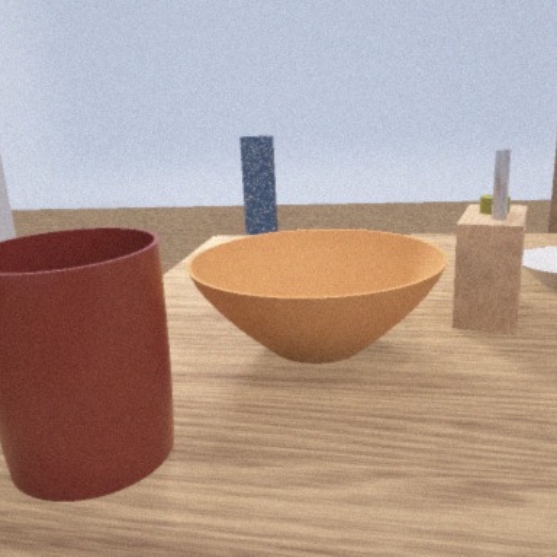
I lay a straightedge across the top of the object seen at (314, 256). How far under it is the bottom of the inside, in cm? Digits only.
6.1
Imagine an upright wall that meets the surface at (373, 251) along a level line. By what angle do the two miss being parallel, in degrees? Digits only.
33
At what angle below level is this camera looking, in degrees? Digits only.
17
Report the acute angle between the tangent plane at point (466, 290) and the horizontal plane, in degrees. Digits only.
90
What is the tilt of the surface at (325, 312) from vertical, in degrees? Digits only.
29
